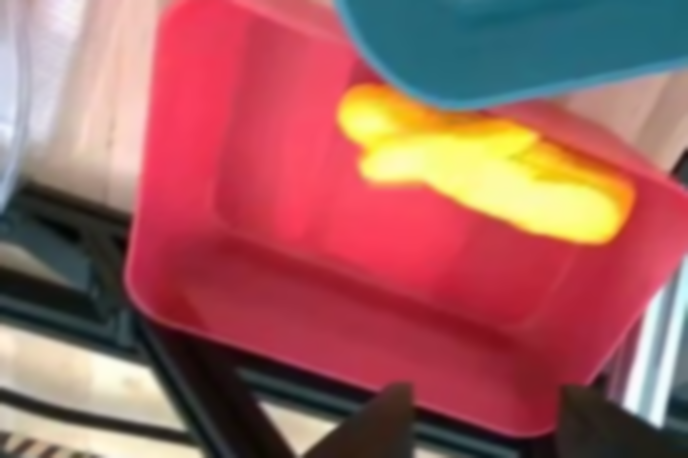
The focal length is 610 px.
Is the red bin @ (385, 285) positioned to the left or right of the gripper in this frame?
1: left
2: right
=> 1
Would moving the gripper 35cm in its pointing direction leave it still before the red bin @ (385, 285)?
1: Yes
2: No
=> 2
